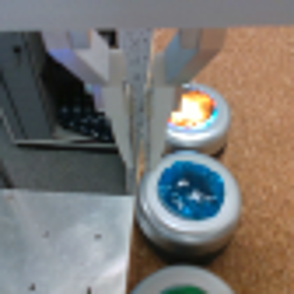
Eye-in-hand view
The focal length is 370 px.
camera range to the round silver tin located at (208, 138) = 26.7 cm
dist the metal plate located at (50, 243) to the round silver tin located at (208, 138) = 53.5 cm
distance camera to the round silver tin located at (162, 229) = 22.1 cm
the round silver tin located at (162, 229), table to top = 4.3 cm
